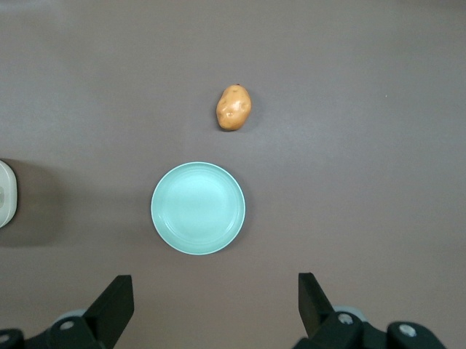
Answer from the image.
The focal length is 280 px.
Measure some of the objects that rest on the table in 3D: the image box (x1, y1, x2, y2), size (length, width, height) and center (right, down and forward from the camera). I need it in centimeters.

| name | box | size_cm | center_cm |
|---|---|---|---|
| turquoise plate | [151, 162, 245, 255] | [19.3, 19.3, 1.8] | [-7.3, 7.2, 60.4] |

